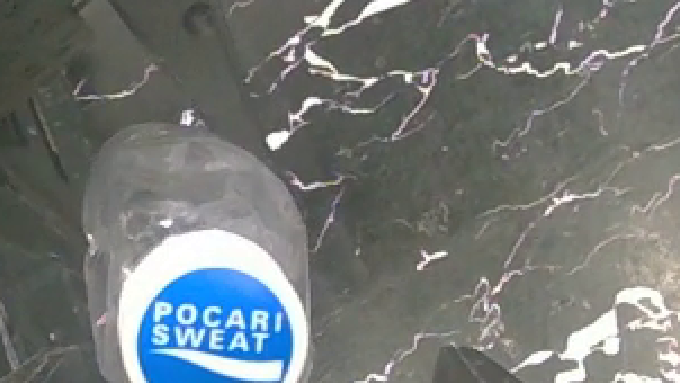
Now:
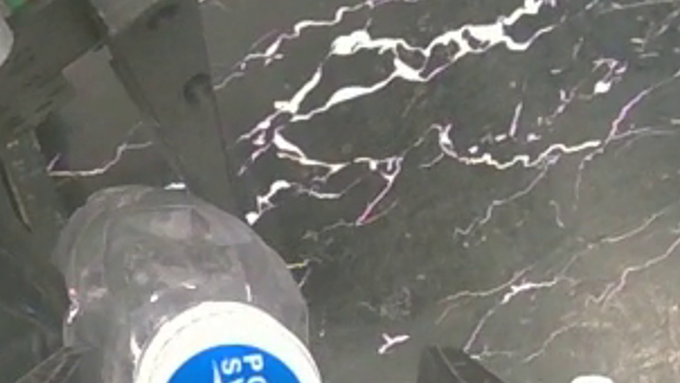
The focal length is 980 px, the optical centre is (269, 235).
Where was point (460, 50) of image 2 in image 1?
out of view
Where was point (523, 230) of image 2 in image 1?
[565, 141]
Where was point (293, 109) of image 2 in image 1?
[324, 23]
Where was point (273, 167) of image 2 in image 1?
[305, 84]
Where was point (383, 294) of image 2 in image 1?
[421, 209]
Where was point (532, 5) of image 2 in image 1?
out of view
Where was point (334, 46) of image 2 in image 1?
out of view
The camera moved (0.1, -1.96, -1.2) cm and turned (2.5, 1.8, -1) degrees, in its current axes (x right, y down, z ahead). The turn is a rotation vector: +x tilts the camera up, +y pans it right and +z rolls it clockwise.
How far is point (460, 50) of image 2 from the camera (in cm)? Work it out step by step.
In image 1: out of view, so can't triangulate
Estimated depth ≈ 50.6 cm
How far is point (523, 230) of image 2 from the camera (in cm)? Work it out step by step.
In image 1: (565, 141)
Lens distortion: small
Corrected for the turn = (565, 141) rotated by (-2.5, -1.8, 1) degrees = (532, 189)
Disparity in y = 189 − 230 = -41 px
Pixels from centre = 189 − 235 = -46 px
Depth = (focal length × move down − pixels from centre × move ahead) ÷ disparity = (980 × (-1.96) − (-46) × (-1.2)) ÷ (-41) = (-1920.8 − 55.2) ÷ (-41) = -1976 ÷ (-41) = 48.2 cm
